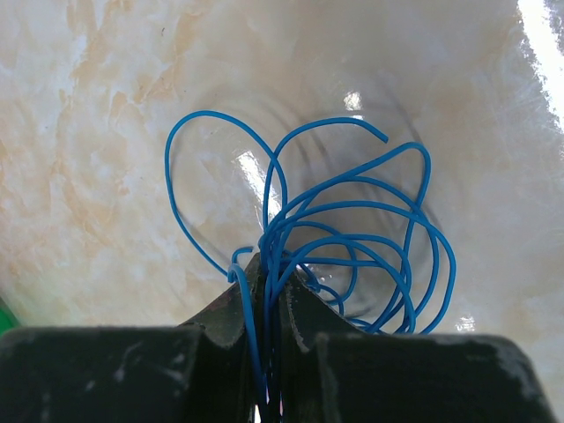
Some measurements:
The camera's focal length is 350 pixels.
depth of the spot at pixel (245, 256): 0.165 metres
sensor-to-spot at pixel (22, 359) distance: 0.032 metres
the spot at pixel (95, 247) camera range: 0.211 metres
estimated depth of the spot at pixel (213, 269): 0.177 metres
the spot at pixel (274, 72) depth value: 0.123 metres
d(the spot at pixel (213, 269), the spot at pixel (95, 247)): 0.087 metres
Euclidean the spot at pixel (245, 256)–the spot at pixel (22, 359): 0.134 metres
